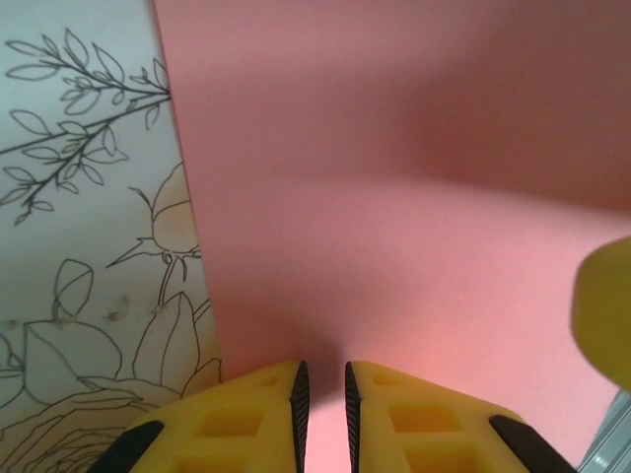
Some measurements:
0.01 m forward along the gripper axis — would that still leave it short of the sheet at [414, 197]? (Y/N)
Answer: Y.
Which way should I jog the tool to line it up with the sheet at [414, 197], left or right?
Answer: Right.
